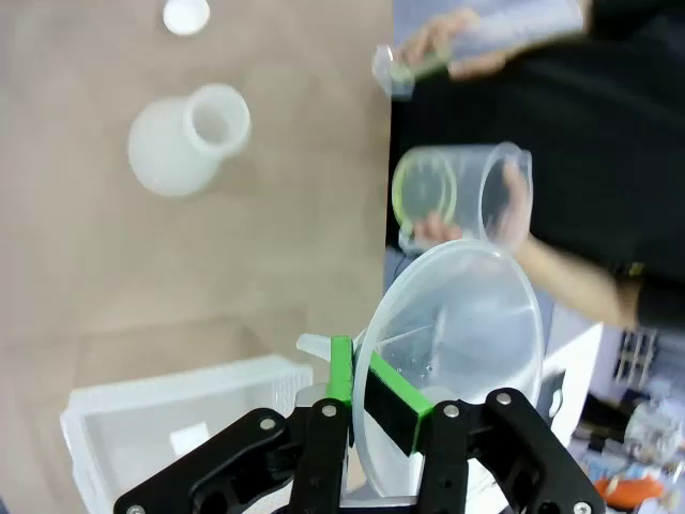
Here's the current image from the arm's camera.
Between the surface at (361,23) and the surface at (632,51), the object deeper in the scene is the surface at (361,23).
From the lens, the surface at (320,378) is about 54.0 cm away.
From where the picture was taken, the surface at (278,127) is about 44.8 cm away.
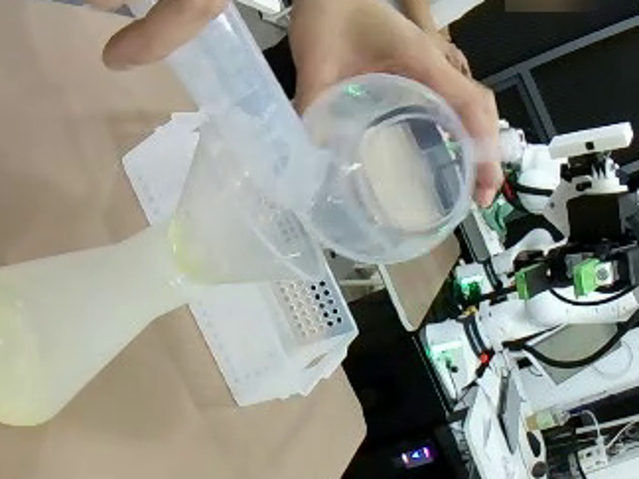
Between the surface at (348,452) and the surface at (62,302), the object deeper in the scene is the surface at (348,452).
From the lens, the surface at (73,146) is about 60.4 cm away.
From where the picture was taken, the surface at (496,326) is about 181.9 cm away.
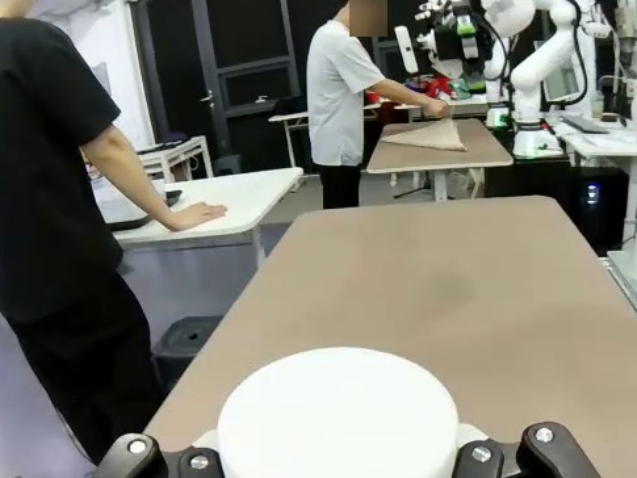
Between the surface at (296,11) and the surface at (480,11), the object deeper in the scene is the surface at (296,11).
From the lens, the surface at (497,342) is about 53.9 cm away.
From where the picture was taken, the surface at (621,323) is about 51.6 cm away.
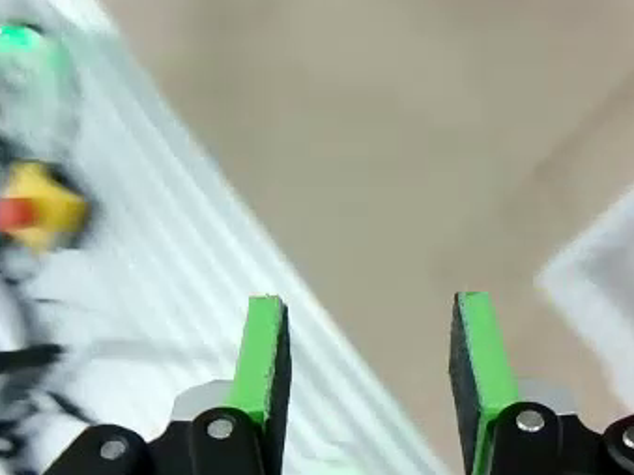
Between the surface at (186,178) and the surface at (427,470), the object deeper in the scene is the surface at (186,178).
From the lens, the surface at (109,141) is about 72.8 cm away.
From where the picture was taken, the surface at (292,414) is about 63.3 cm away.
